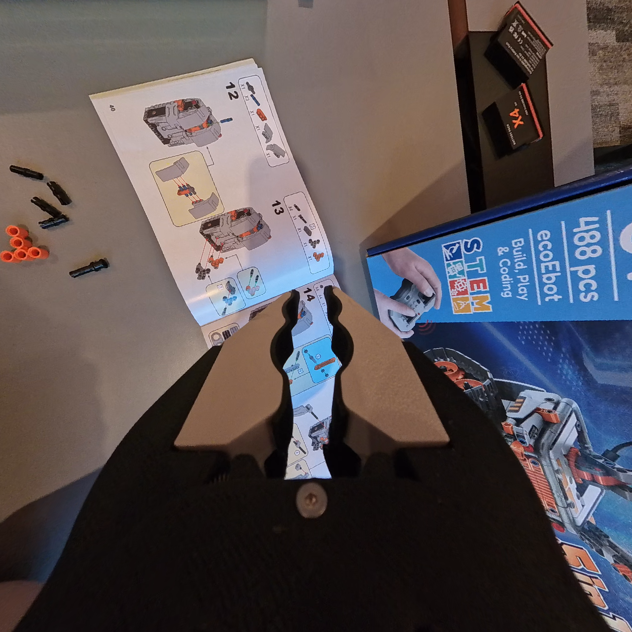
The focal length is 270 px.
Input: Find out if the surface at (68, 622) is farther than 78mm from the camera
[A] No [B] Yes
Output: A
Input: When you look at this photo, can you tell me which of the two, the surface at (254, 188) or the surface at (560, 324), is positioned farther away from the camera that took it?
[A] the surface at (560, 324) [B] the surface at (254, 188)
Output: B
Input: The surface at (590, 6) or the surface at (8, 458), which one's closer?
[A] the surface at (590, 6) [B] the surface at (8, 458)
Output: B
Input: Report the depth value at the surface at (585, 571).
[A] 349mm [B] 743mm [C] 163mm [D] 1583mm
Output: C
Input: How far do you reckon the surface at (43, 388) is from the surface at (585, 571)?
[A] 177mm [B] 81mm [C] 386mm [D] 842mm
Output: C
